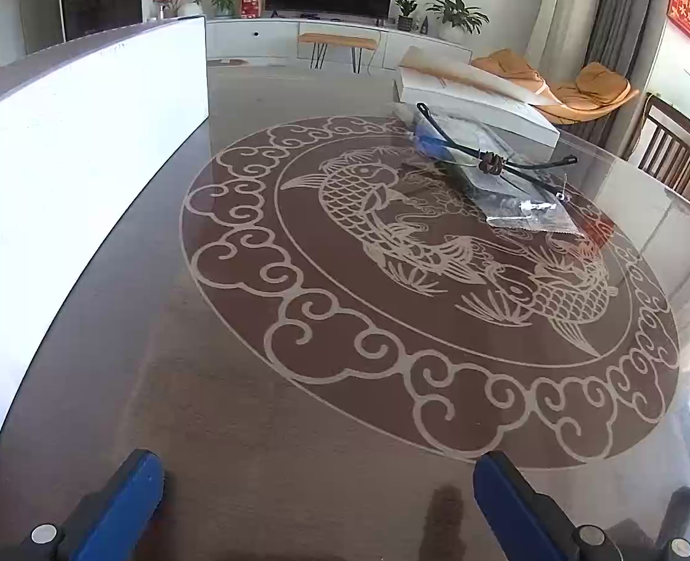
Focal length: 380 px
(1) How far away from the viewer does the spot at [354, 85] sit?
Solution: 44.0 centimetres
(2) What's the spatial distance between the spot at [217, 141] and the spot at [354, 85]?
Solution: 24.6 centimetres
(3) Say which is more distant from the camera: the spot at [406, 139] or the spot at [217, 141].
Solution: the spot at [406, 139]
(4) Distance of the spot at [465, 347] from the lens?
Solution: 15.7 centimetres
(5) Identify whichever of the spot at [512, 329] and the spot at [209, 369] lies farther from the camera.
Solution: the spot at [512, 329]
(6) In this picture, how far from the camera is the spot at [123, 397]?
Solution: 11.8 centimetres
